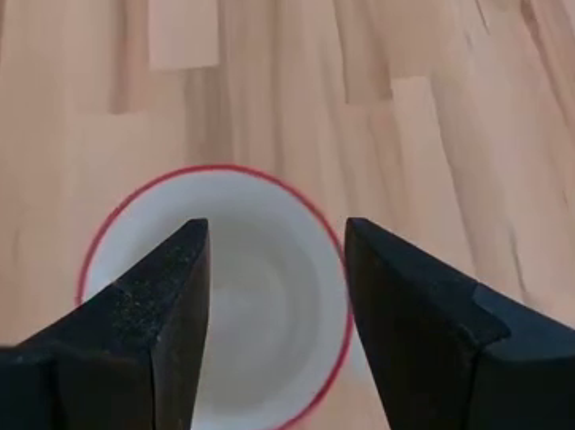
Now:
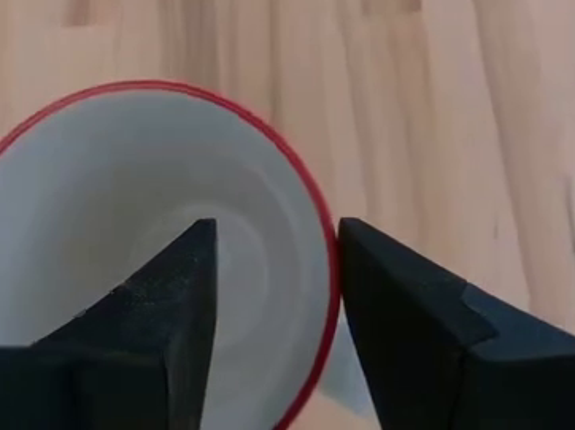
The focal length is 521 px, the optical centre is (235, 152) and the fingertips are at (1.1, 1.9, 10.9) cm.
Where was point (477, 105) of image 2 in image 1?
[439, 174]
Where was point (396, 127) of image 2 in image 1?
[377, 193]
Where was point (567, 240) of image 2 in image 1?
[515, 279]
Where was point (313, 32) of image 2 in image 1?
[308, 118]
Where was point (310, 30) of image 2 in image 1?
[306, 117]
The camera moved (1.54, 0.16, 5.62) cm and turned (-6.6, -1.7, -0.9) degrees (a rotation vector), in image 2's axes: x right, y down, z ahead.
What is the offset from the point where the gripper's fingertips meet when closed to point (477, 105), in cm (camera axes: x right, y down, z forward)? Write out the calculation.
Match in image 1: (439, 174)
Lens distortion: small
Corrected for the turn = (439, 174) rotated by (6.6, 1.7, 0.9) degrees = (457, 117)
Shift in x = 457 − 477 = -20 px
Pixels from centre = 457 − 235 = 222 px
Depth = (focal length × move right − pixels from centre × move ahead) / shift = (521 × 1.54 − 222 × 5.62) / (-20) = (802.34 − 1247.64) / (-20) = -445.3 / (-20) = 22.3 cm
Right of the camera = (x − centre x) × depth / focal length = (477 − 235) × 22.3 / 521 = 10.4 cm
Down from the camera = (y − centre y) × depth / focal length = (105 − 152) × 22.3 / 521 = -2.0 cm
From the fingertips = (right, down, depth) − fingertips = (10.4, -2.0, 22.3) − (1.1, 1.9, 10.9) = (9.3, -3.9, 11.4) cm
Between the fingers? no
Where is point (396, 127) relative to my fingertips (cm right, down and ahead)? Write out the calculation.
Match in image 1: (377, 193)
Lens distortion: small
Corrected for the turn = (377, 193) rotated by (6.6, 1.7, 0.9) degrees = (393, 135)
Shift in y = 135 − 127 = 8 px, too small to triangulate
Depth ≈ 22.0 cm
Right of the camera = (x − centre x) × depth / focal length = (396 − 235) × 22.0 / 521 = 6.8 cm
Down from the camera = (y − centre y) × depth / focal length = (127 − 152) × 22.0 / 521 = -1.1 cm
From the fingertips = (right, down, depth) − fingertips = (6.8, -1.1, 22.0) − (1.1, 1.9, 10.9) = (5.7, -3.0, 11.1) cm
Between the fingers? no
